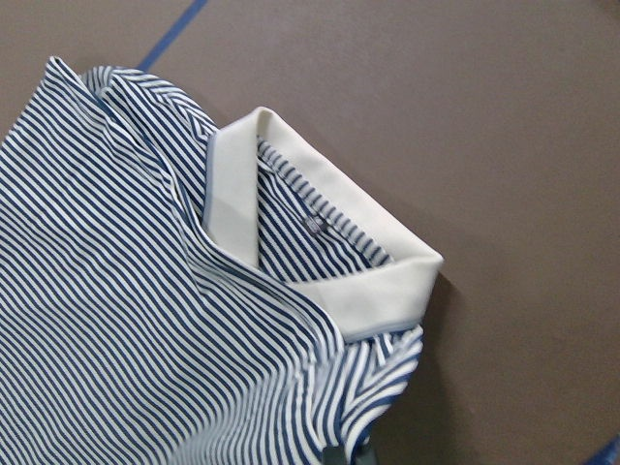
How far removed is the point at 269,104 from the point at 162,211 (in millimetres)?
107

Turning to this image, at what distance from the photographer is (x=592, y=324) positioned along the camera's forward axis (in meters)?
0.248

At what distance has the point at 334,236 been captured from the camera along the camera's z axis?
279 millimetres

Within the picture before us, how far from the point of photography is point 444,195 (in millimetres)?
277

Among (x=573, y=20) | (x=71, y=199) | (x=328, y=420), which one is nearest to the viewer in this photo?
(x=328, y=420)

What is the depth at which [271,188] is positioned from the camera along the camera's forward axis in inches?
11.58

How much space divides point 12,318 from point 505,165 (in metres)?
0.377

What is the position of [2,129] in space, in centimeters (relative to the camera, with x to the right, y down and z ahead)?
(-26.6, -8.8, 38.4)

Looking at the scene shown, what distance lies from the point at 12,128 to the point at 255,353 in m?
0.277

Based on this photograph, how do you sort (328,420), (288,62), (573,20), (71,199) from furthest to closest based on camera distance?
(71,199), (288,62), (573,20), (328,420)

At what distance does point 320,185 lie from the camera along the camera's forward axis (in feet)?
0.947

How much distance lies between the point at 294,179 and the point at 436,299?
0.117 meters

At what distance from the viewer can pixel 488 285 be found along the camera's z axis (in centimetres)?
26.5

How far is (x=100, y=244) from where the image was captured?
1.087ft

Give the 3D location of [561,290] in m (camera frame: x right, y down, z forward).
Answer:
(0.142, 0.034, 0.254)

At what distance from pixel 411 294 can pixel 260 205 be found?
0.368 ft

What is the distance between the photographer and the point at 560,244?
25.7cm

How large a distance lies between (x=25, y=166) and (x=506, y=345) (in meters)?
0.372

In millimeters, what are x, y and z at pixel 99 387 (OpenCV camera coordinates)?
(-155, 114, 327)

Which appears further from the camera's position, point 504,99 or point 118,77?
point 118,77

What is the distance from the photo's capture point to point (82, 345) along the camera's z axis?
13.11 inches

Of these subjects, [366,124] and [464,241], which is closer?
[464,241]

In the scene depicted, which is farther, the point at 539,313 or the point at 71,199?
the point at 71,199
